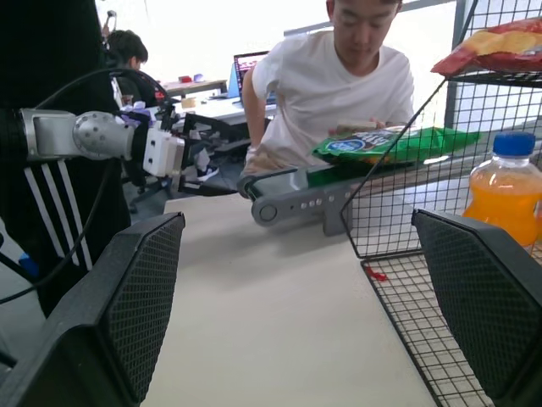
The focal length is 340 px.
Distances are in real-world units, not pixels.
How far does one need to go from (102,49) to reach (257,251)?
0.441 metres

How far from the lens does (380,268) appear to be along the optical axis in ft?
1.245

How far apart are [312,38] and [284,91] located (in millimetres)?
158

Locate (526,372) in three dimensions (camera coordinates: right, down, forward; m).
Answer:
(0.047, 0.031, 0.061)

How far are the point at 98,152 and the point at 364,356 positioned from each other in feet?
1.184

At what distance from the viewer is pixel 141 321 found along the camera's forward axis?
0.218ft

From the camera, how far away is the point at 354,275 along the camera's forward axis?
373 mm

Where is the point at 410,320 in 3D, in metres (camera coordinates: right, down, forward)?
(0.130, 0.107, 0.303)

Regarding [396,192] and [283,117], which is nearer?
[396,192]

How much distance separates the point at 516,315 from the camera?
2.41 inches

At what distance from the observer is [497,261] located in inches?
2.64

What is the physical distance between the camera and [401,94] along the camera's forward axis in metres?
0.928

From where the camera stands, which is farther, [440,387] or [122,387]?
[440,387]

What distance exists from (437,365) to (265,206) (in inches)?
9.56

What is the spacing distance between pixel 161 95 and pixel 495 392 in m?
0.404

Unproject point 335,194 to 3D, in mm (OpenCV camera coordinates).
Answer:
(90, -12, 441)

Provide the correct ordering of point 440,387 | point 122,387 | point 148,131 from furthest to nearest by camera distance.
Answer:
point 148,131 > point 440,387 > point 122,387

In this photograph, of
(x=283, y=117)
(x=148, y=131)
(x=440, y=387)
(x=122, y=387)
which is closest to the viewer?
(x=122, y=387)

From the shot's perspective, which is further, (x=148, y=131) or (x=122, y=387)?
(x=148, y=131)

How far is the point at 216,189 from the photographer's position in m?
0.437

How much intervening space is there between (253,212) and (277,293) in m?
0.108

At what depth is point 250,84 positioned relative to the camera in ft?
3.122

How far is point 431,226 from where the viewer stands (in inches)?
3.65
